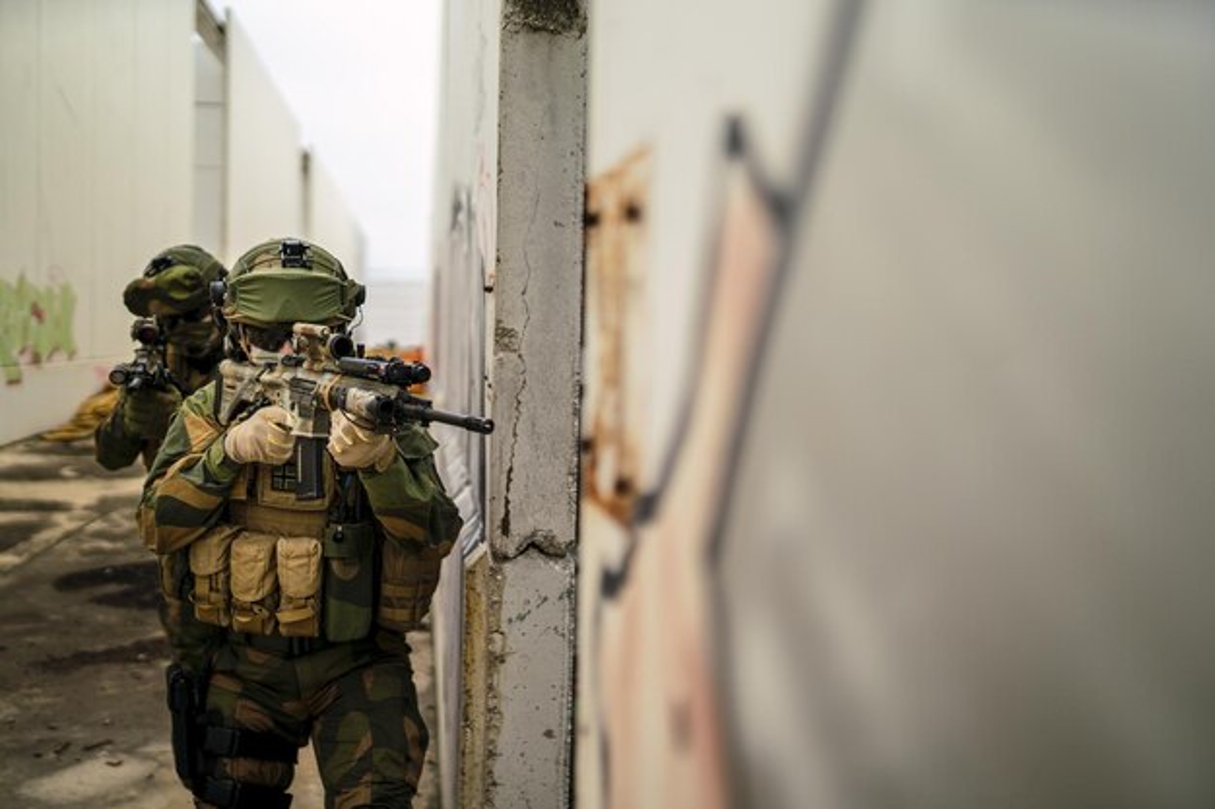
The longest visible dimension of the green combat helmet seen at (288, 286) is 1 foot.
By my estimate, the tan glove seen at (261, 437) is 9 feet from the camera.
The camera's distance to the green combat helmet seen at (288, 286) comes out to 10 feet.
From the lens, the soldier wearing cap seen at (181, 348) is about 13 feet away.
